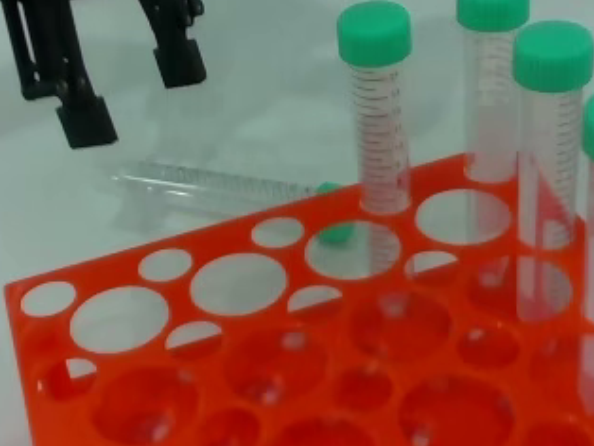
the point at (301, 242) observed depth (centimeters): 35.4
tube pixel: (210, 182)
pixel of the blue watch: blue watch not visible
